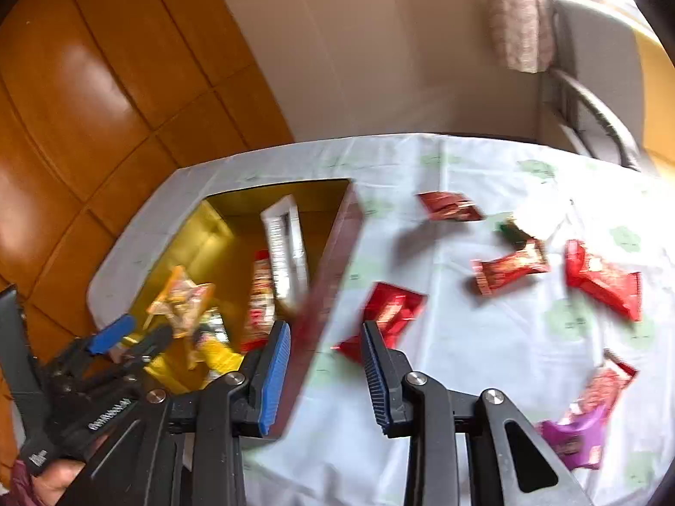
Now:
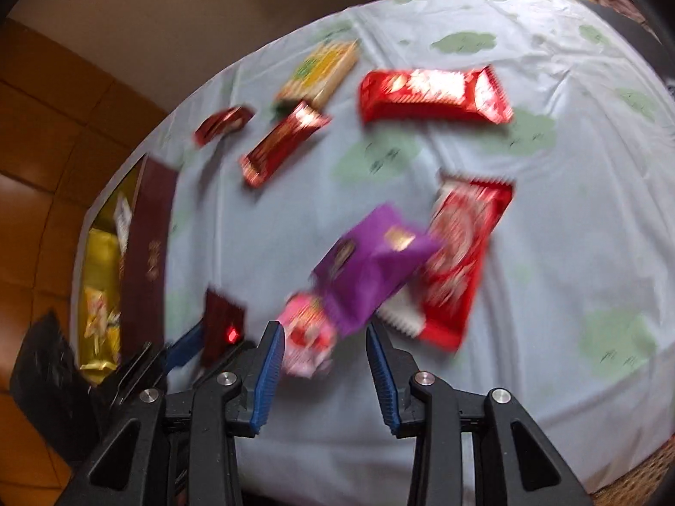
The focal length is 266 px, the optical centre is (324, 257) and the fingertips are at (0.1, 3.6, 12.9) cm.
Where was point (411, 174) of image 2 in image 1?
[588, 341]
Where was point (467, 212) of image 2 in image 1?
[614, 383]
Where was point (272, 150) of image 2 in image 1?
[508, 273]
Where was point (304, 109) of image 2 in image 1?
[536, 250]
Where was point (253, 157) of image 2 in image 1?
[489, 268]
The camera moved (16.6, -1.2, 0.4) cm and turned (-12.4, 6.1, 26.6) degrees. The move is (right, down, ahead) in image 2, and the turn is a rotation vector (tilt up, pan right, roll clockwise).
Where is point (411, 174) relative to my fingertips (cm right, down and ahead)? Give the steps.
Match in image 1: (588, 341)
Lens distortion: too large to triangulate
Depth ≈ 16.1 cm
Right of the camera ≈ 5.6 cm
Down from the camera ≈ -5.4 cm
Offset = (right, down, depth) - fingertips = (5.6, -5.4, 16.1) - (0.1, 3.6, 12.9) = (5.5, -9.0, 3.2) cm
Between the fingers? no
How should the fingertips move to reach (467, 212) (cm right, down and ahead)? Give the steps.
Match in image 1: (614, 383)
Lens distortion: too large to triangulate
Depth ≈ 12.1 cm
Right of the camera ≈ 7.3 cm
Down from the camera ≈ -2.3 cm
Offset = (right, down, depth) - fingertips = (7.3, -2.3, 12.1) - (0.1, 3.6, 12.9) = (7.2, -5.9, -0.8) cm
Between the fingers? no
